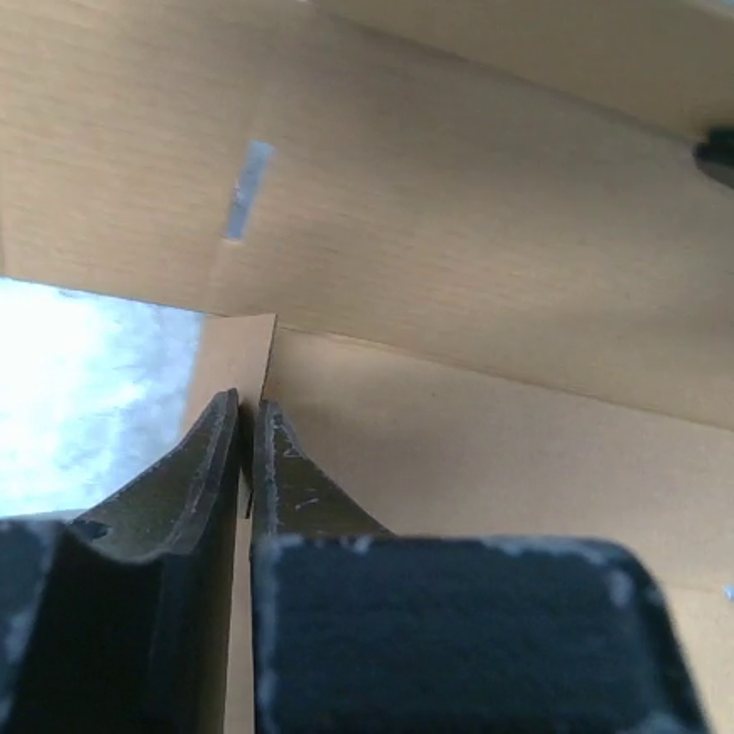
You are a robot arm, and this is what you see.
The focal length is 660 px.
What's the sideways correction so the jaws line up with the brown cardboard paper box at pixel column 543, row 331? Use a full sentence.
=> Measured sideways from the fingers, the position of the brown cardboard paper box is 7.6 centimeters to the right.
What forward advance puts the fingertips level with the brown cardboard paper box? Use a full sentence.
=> The fingertips would come level with the brown cardboard paper box after a forward move of 3.1 centimeters.
